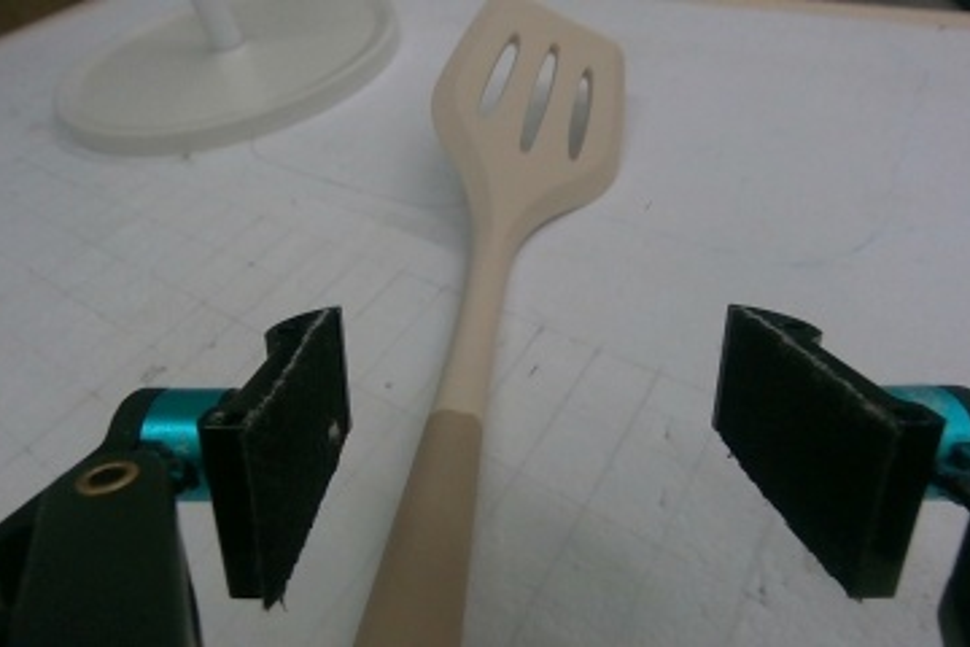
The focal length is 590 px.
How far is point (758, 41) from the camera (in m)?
0.30
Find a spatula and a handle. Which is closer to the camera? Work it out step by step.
Spatula: pixel (564, 168), depth ≈ 22.6 cm
Handle: pixel (413, 613), depth ≈ 13.3 cm
Comparison: 13.3 < 22.6
Closer: handle
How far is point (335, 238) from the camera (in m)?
0.23
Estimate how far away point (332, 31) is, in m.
0.35
